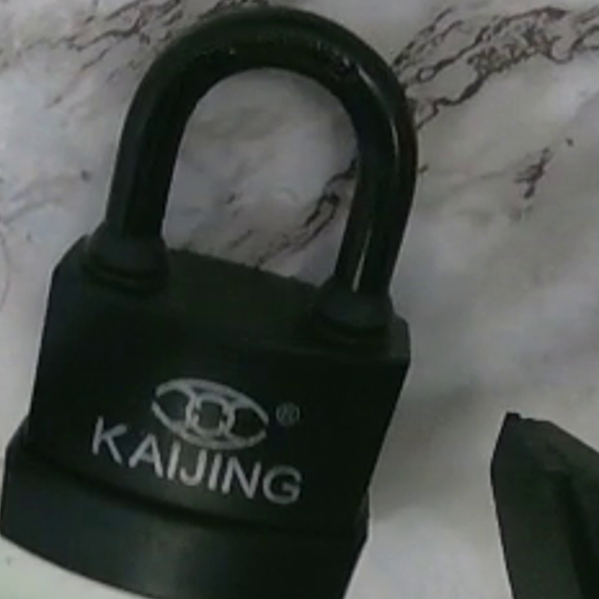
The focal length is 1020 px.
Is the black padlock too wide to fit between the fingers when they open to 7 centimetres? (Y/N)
N.
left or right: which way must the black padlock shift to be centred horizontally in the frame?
Right.
